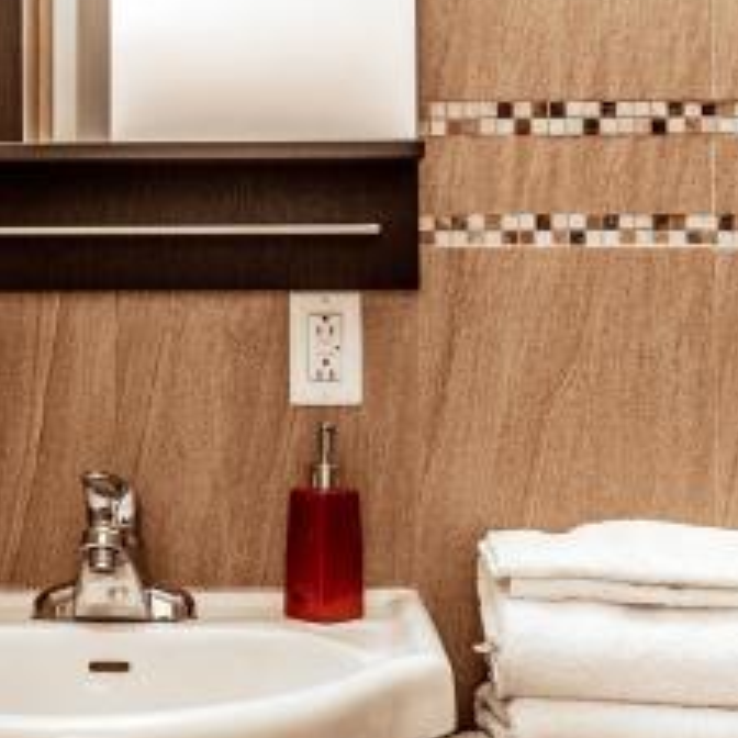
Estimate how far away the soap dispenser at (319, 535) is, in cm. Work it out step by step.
Edge pixels: (324, 422), (324, 623)
Actual span ≈ 20.6 cm
Span in the image = 623 - 422 = 201 px
Focal length ≈ 1480 px
Depth = focal length * actual span / span in the image = 1480 * 20.6 / 201 = 151.7 cm
